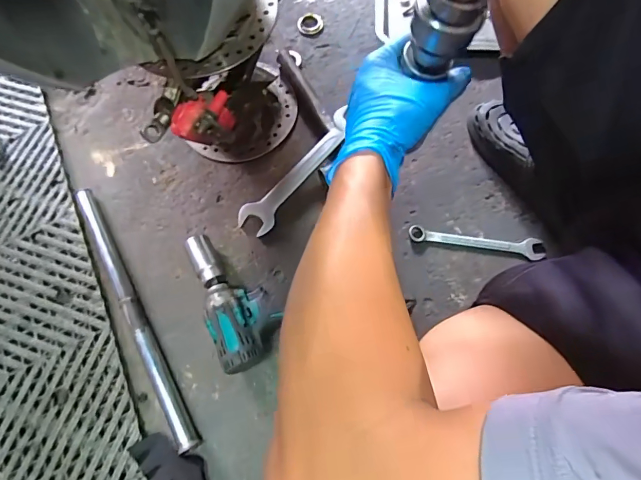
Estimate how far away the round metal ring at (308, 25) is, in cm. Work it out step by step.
Edge pixels: (296, 25), (323, 25)
True size parallel to the image plane ≈ 5.3 cm
Size in pixels = 323 − 296 = 27 px
Focal length ≈ 400 px
Depth = focal length × true size ÷ size in pixels = 400 × 5.3 ÷ 27 = 78.5 cm
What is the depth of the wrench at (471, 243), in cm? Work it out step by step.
Edge pixels: (407, 231), (546, 251)
True size parallel to the image plane ≈ 22.1 cm
Size in pixels = √((546 − 407)² + (251 − 231)²) = 140 px
Depth = focal length × true size ÷ size in pixels = 400 × 22.1 ÷ 140 = 63.1 cm
